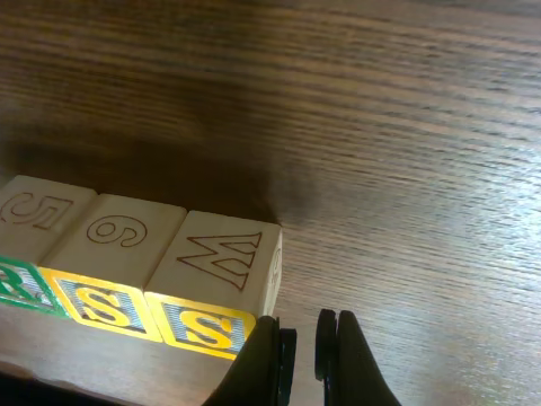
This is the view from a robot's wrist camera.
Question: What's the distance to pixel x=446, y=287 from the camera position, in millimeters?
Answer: 110 mm

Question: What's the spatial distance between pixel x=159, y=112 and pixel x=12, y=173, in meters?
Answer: 0.068 m

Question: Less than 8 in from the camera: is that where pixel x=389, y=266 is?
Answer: Yep

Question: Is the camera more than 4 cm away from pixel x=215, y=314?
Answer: Yep

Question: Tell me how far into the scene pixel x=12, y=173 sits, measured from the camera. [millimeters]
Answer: 125 mm

